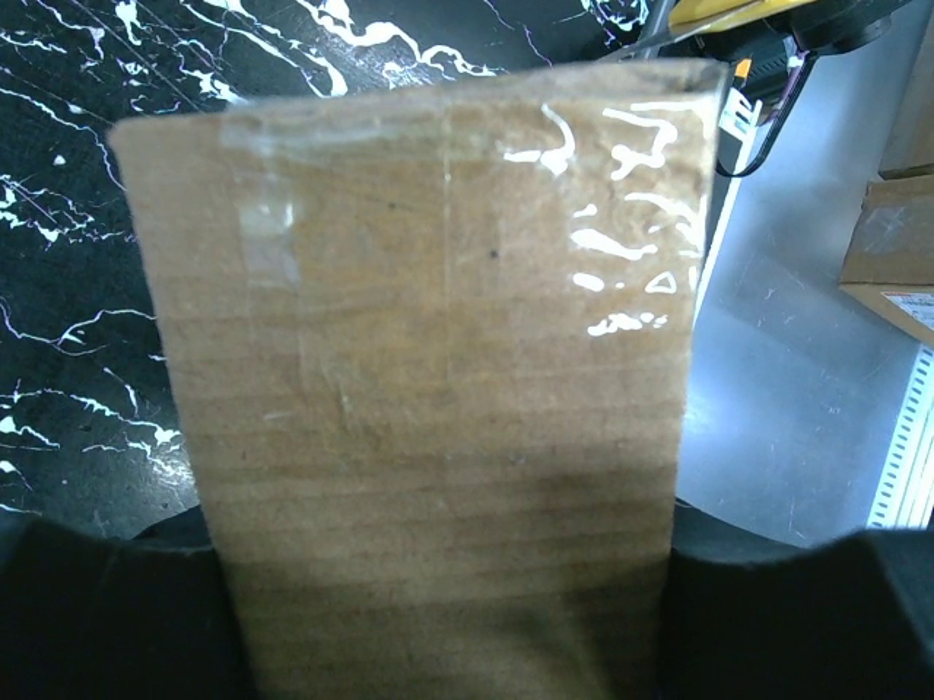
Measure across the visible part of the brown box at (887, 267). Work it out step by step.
Real size ≈ 13.4 cm
Opposite edges: (887, 181), (887, 318)
Size in pixels = 318 − 181 = 137 px
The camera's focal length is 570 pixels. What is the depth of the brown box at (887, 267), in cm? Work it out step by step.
Distance = focal length × real size / size in pixels = 570 × 13.4 / 137 = 55.8 cm
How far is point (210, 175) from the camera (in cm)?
5.9
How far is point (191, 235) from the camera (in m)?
0.061
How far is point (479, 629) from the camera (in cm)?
7.6
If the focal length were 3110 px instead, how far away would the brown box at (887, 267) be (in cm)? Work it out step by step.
Distance = focal length × real size / size in pixels = 3110 × 13.4 / 137 = 304.2 cm
